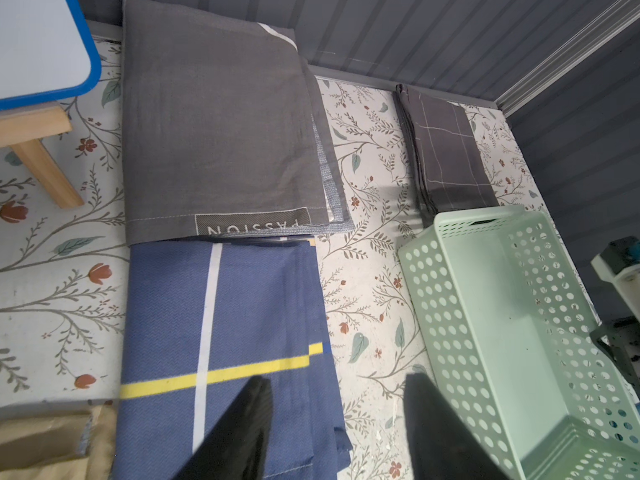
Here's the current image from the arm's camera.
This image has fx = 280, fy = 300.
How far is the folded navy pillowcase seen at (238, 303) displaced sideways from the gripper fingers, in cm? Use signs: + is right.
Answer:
-8.6
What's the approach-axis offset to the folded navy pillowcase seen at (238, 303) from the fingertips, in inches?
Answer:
5.3
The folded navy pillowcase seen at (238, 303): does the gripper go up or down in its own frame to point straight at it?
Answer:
down
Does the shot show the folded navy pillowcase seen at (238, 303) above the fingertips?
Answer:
yes
